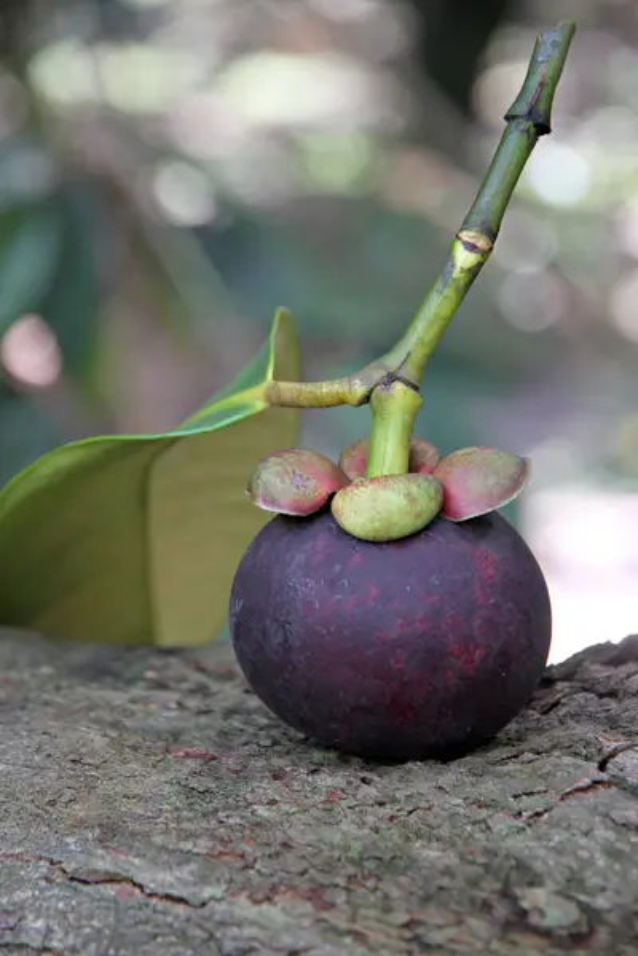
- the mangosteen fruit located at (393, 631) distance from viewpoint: 33.9cm
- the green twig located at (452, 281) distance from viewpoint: 35.7cm
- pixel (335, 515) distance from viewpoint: 34.6cm
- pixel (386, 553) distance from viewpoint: 34.3cm
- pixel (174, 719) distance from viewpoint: 39.5cm
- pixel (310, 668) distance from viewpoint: 34.5cm
